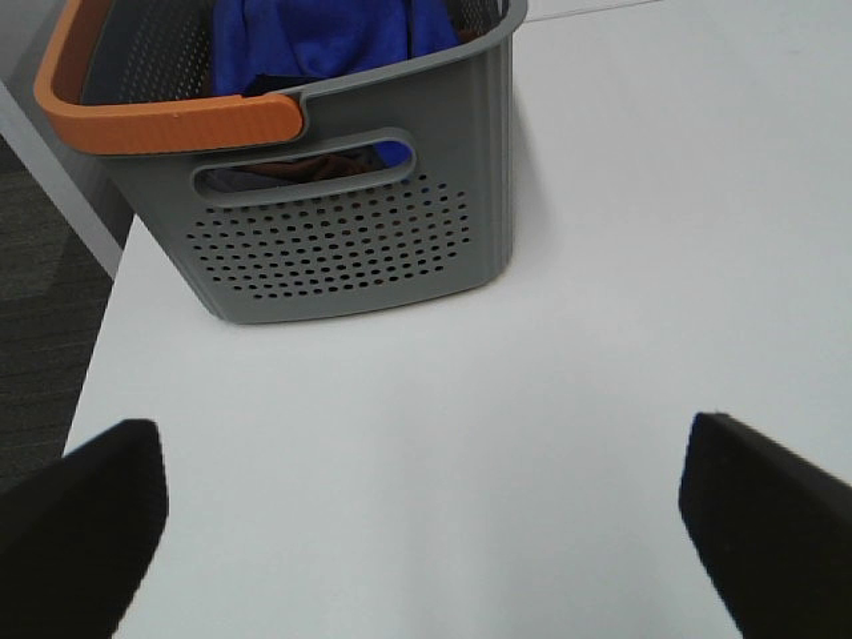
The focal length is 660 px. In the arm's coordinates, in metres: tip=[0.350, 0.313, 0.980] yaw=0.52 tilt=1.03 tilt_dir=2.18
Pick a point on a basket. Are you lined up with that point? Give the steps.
Basket: at (334, 240)
Where the gripper would land, going straight down: below the picture
Offset right in the picture ≈ -0.073 m
Offset up in the picture ≈ 0.218 m
Picture right, in the arm's axes = (cos(yaw), sin(yaw)) = (cos(0.52), sin(0.52)) = (0.868, 0.497)
Picture up, in the arm's axes = (-sin(yaw), cos(yaw)) = (-0.497, 0.868)
Move = offset right × picture right + offset up × picture up = -0.073 × (0.868, 0.497) + 0.218 × (-0.497, 0.868) = (-0.172, 0.153) m
New position = tip + move = (0.350, 0.313) + (-0.172, 0.153) = (0.178, 0.466) m
Length of the move = √((-0.172)² + 0.153²) = 0.230 m
Lined up (within 0.02 m)? 0.230 ≥ 0.02, so no
